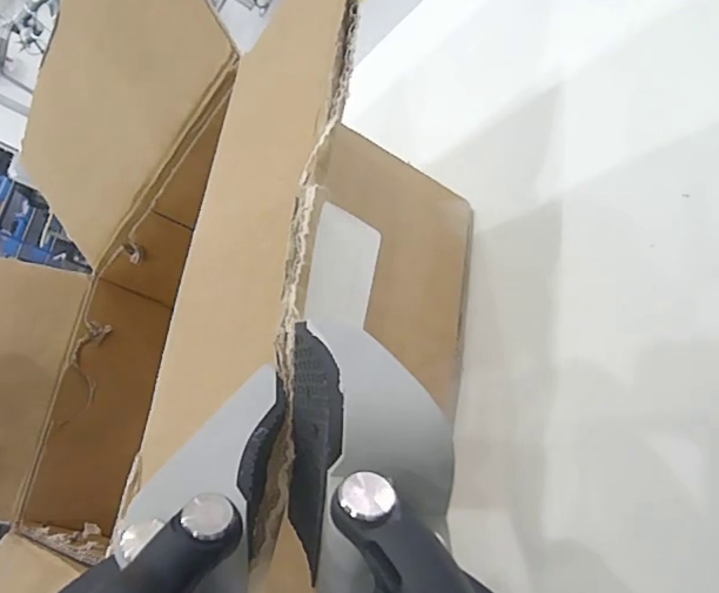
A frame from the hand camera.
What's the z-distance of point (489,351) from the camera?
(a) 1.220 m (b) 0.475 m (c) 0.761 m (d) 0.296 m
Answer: (d) 0.296 m
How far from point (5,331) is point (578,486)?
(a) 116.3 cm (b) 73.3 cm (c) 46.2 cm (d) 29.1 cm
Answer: (c) 46.2 cm
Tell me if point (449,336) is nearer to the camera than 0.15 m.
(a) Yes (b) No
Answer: (b) No
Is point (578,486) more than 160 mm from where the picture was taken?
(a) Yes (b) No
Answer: (a) Yes
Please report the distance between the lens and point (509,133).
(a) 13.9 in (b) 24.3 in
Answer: (a) 13.9 in
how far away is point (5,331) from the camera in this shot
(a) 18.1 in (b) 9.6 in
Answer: (a) 18.1 in
